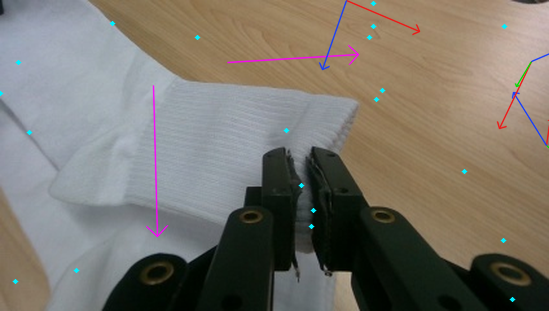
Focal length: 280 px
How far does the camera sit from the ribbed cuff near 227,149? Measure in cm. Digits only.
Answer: 11.5
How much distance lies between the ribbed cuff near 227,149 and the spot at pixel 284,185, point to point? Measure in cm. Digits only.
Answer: 4.5
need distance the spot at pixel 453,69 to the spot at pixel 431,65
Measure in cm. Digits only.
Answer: 1.6
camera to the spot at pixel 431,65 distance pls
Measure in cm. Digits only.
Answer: 21.3
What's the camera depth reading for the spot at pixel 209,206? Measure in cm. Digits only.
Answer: 10.2
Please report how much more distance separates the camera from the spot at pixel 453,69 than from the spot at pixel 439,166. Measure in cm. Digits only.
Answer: 3.8
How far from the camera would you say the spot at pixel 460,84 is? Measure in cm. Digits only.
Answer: 20.2
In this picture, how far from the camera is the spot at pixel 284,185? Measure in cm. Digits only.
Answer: 7.8
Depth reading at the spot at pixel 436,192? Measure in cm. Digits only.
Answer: 16.4
